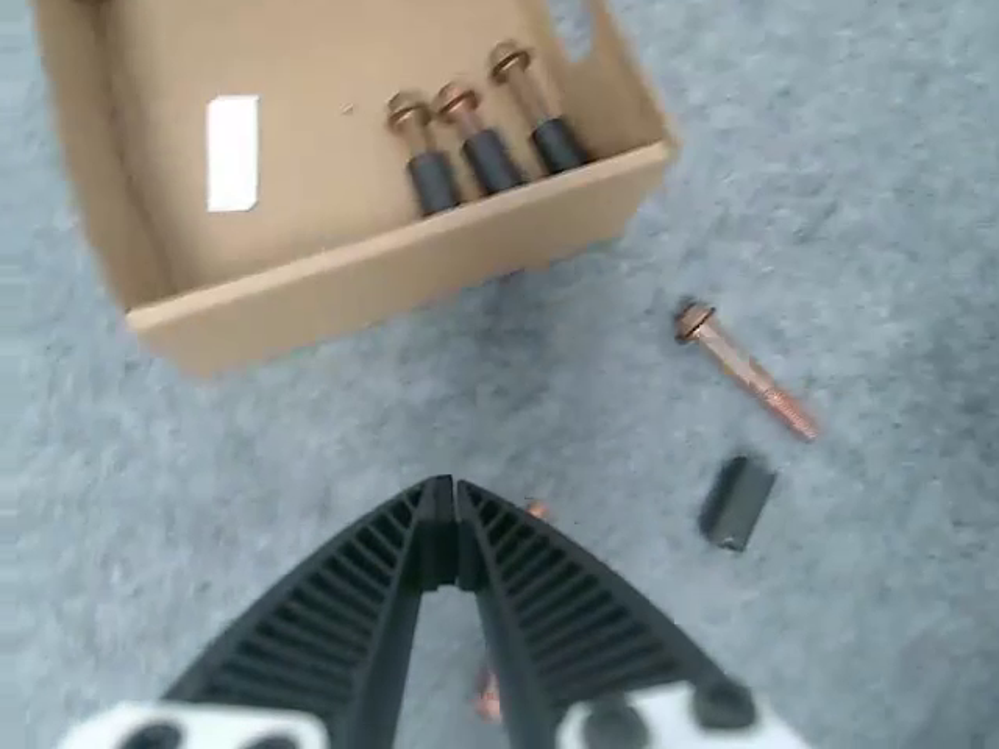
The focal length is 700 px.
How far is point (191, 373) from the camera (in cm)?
26.7
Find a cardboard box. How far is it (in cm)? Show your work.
Position in the image: (334, 253)
Opposite edges: (75, 187), (653, 187)
Span in pixels = 653 - 75 = 578 px
Real span ≈ 19.7 cm
Depth = focal length · real span / span in pixels = 700 · 19.7 / 578 = 23.9 cm
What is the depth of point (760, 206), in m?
0.317
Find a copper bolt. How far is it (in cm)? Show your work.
Position in the image: (698, 326)
Opposite edges: (679, 311), (801, 407)
Span in pixels = √((801 - 679)² + (407 - 311)²) = 155 px
Real span ≈ 6.3 cm
Depth = focal length · real span / span in pixels = 700 · 6.3 / 155 = 28.5 cm
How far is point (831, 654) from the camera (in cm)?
27.4
